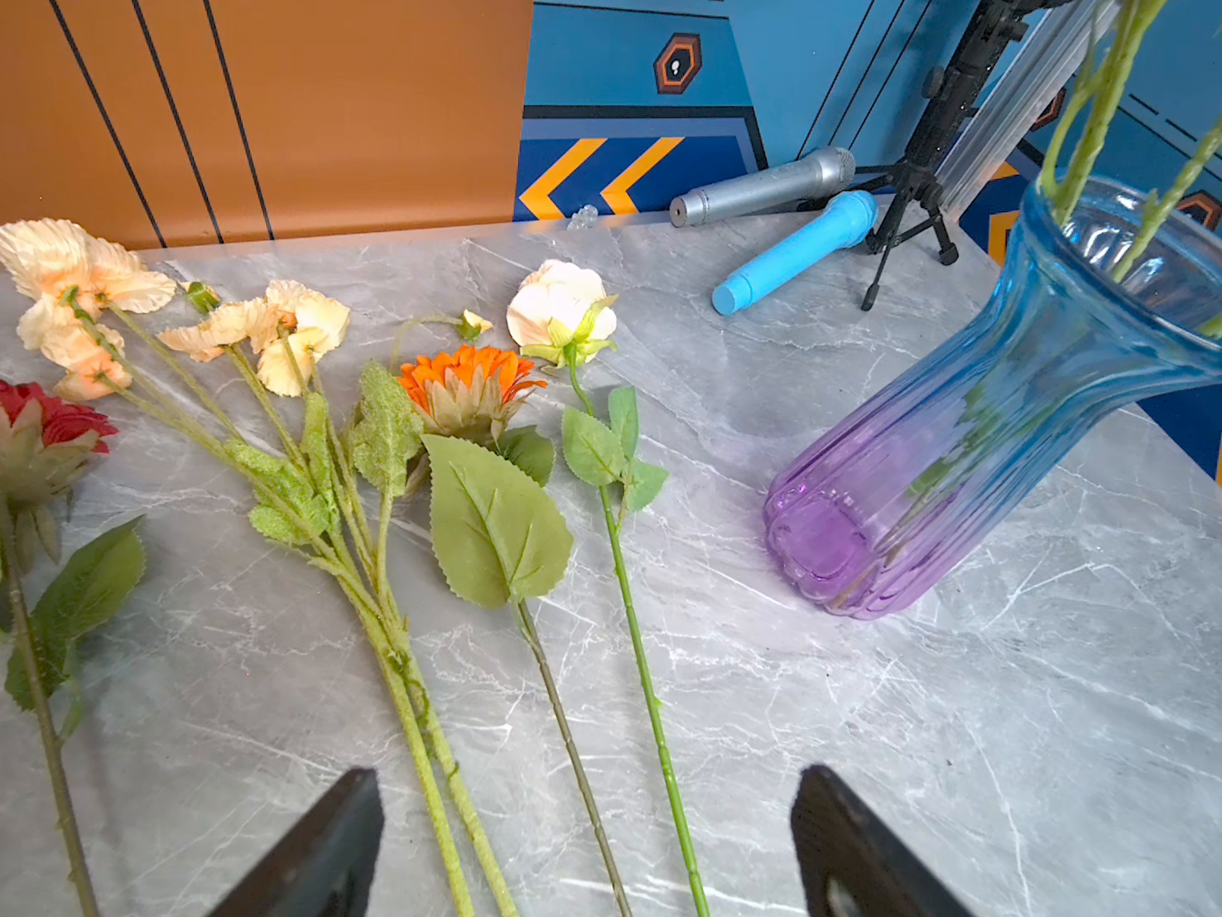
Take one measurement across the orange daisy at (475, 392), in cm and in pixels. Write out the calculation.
Physical size ≈ 6.8 cm
Edge pixels: (401, 377), (522, 402)
Size in the image = √((522 - 401)² + (402 - 377)²) = 124 px
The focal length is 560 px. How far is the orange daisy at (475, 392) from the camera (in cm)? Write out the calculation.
Depth = focal length × physical size / size in the image = 560 × 6.8 / 124 = 30.7 cm
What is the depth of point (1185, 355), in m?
0.178
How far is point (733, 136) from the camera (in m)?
0.549
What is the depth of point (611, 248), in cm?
50.3
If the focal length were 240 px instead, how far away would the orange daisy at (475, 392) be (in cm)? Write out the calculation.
Depth = focal length × physical size / size in the image = 240 × 6.8 / 124 = 13.2 cm
